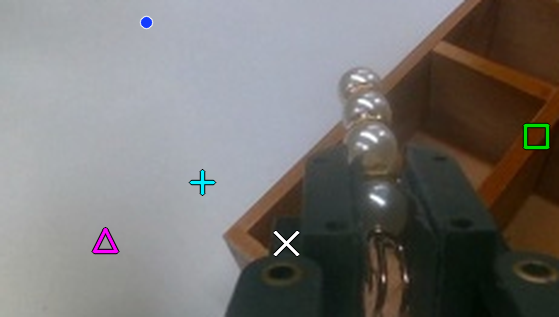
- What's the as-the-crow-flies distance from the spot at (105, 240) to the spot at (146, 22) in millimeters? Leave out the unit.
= 168
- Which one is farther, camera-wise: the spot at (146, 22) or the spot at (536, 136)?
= spot at (146, 22)
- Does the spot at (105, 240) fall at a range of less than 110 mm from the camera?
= no
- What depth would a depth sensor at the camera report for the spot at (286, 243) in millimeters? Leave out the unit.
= 89
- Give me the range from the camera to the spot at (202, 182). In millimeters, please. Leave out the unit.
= 275
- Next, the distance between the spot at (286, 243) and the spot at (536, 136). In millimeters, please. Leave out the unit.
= 140
